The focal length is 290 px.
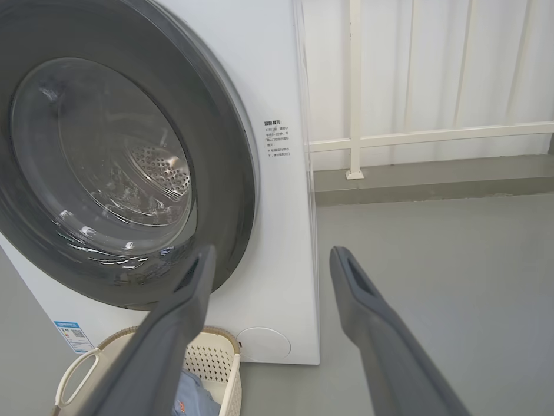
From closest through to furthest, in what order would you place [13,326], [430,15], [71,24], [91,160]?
1. [71,24]
2. [91,160]
3. [13,326]
4. [430,15]

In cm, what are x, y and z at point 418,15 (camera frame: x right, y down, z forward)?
(46.2, -63.2, 94.8)

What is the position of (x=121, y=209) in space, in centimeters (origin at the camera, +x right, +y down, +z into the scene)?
(-27.4, 0.2, 49.9)

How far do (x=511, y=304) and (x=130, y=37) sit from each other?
0.855m

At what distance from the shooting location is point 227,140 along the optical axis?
318 millimetres

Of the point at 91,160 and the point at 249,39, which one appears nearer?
the point at 249,39

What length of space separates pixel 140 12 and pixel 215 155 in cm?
15.7

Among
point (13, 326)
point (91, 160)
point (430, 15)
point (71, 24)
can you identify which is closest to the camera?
point (71, 24)

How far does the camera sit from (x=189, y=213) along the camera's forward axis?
42.5 cm

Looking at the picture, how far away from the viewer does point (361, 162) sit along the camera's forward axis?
126.0cm

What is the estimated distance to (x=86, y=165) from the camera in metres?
0.468

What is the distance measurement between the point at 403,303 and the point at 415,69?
0.806m

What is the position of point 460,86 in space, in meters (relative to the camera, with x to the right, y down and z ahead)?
(0.642, -0.426, 1.028)

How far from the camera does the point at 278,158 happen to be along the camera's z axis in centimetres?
36.9

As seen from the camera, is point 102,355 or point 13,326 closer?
point 102,355

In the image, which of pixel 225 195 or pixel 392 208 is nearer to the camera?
pixel 225 195

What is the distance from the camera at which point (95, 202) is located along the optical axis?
507 mm

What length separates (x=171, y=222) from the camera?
0.478 metres

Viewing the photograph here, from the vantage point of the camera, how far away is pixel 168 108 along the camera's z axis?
0.330m

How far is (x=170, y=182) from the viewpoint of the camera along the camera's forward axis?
0.462 metres

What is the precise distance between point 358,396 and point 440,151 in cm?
104.4

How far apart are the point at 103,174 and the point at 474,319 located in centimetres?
78.7

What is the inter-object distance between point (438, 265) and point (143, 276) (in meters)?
0.735
